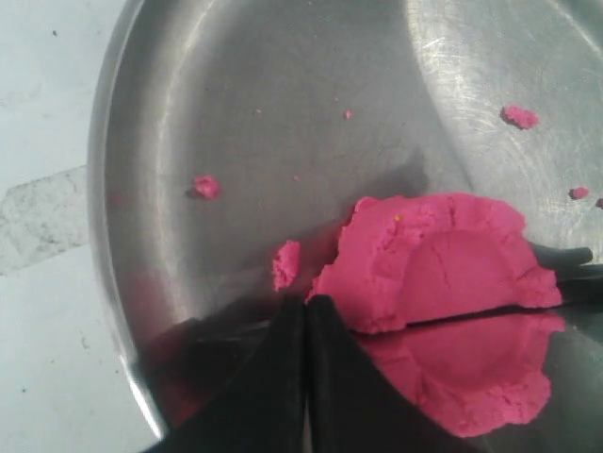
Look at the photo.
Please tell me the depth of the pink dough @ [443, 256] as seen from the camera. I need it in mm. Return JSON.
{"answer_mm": 131}
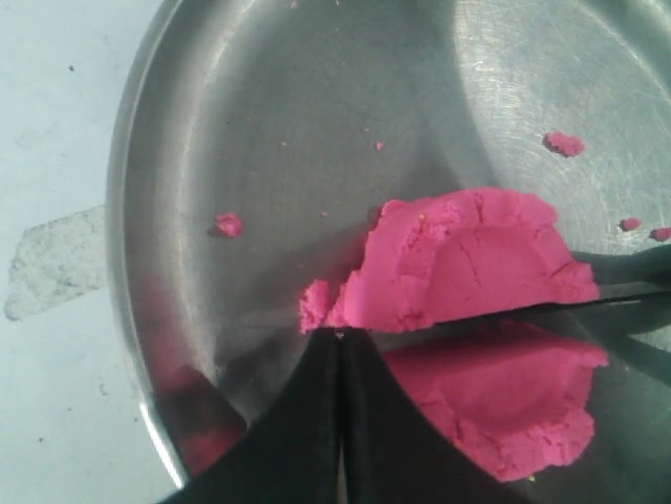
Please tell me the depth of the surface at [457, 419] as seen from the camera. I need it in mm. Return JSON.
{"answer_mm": 126}
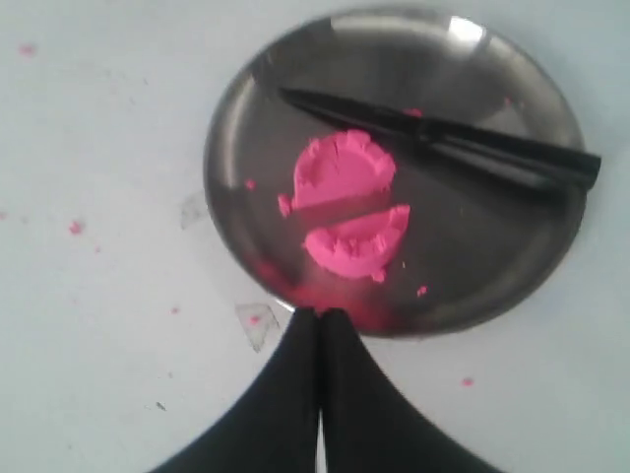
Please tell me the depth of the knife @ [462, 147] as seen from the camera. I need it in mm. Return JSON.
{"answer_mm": 334}
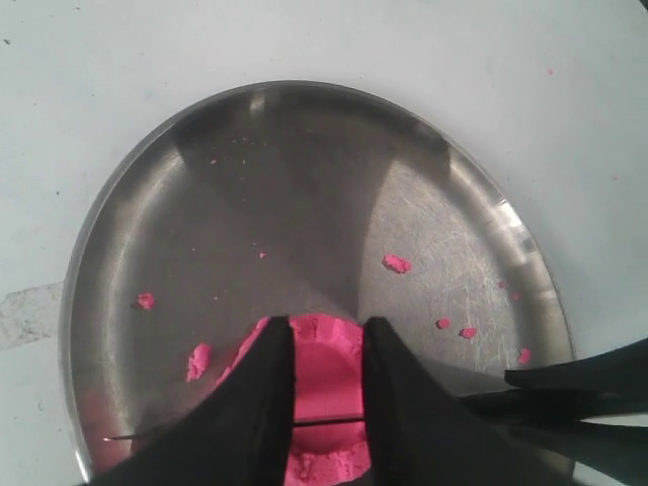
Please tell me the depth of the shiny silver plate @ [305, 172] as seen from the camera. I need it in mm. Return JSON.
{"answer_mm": 269}
